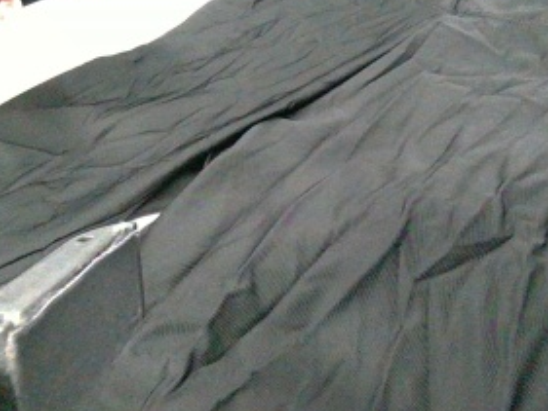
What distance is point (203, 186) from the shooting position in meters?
0.203

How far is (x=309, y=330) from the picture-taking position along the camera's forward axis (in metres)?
0.153

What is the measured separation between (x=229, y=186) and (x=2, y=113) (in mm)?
213

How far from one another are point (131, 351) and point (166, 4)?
34.0 cm

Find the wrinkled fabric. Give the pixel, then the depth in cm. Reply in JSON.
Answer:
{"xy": [361, 193], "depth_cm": 18.8}

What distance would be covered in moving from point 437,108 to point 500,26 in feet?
0.270

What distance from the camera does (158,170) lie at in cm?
22.4

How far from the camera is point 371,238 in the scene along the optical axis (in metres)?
0.170

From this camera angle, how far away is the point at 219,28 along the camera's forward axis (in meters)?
0.330

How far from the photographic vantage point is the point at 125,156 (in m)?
0.248

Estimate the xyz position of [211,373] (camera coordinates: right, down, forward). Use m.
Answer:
(-0.022, 0.059, 0.151)

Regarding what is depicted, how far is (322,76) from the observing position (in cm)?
25.2

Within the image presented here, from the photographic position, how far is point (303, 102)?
23.9 centimetres

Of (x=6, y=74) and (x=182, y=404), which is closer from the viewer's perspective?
(x=182, y=404)

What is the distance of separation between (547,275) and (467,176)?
0.178 feet

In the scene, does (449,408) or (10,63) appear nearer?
(449,408)

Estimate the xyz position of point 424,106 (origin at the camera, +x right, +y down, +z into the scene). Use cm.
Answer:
(7.9, -5.2, 21.7)

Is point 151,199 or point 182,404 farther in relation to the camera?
point 151,199
